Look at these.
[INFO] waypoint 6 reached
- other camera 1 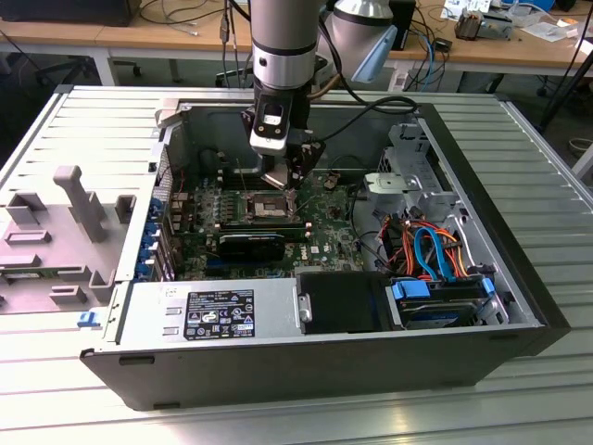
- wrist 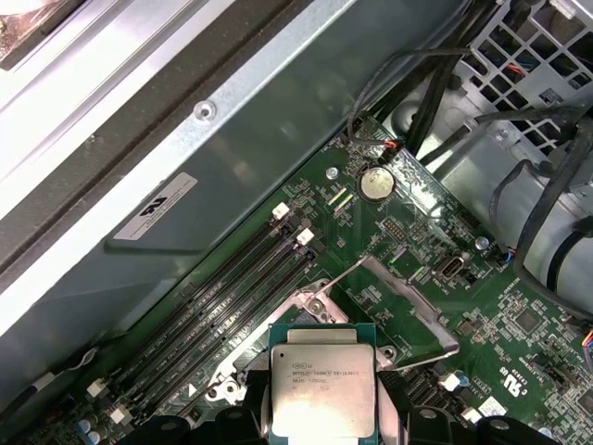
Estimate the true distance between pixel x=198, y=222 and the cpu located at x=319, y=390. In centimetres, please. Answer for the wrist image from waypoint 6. 8.9 cm
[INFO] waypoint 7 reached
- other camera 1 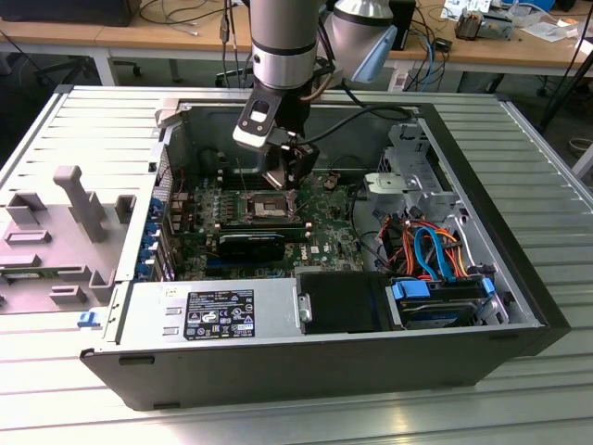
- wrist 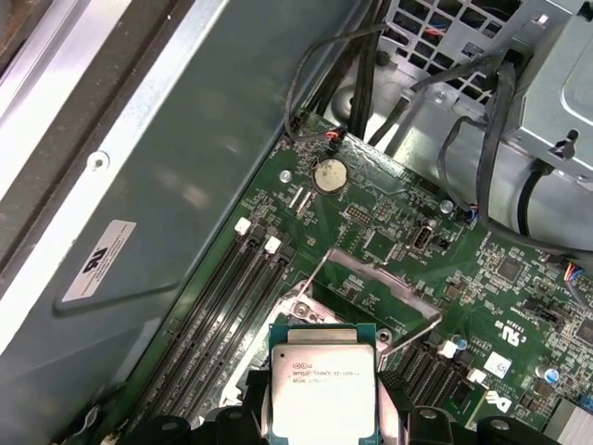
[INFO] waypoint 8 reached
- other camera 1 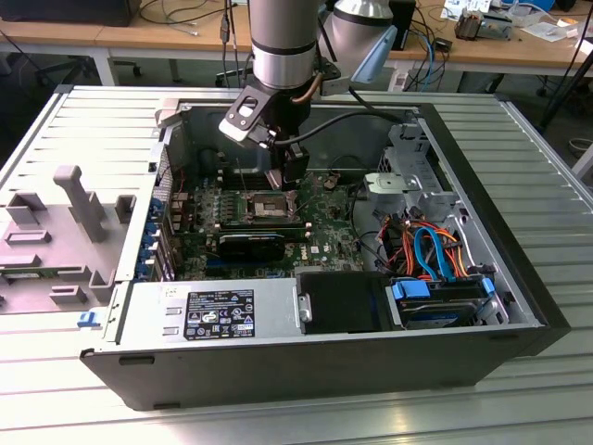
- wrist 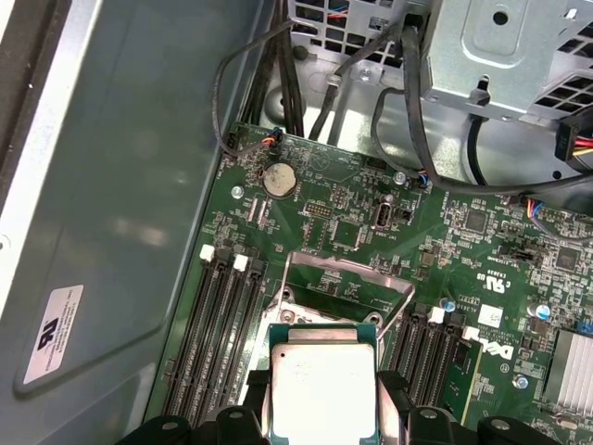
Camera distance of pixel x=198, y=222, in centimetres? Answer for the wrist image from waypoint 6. 16.6 cm
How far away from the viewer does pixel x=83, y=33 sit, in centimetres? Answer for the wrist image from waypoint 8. 8.3 cm
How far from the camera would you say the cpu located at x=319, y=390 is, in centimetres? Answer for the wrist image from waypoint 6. 14.9 cm
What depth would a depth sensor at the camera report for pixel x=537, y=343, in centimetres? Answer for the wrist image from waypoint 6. 21.8 cm
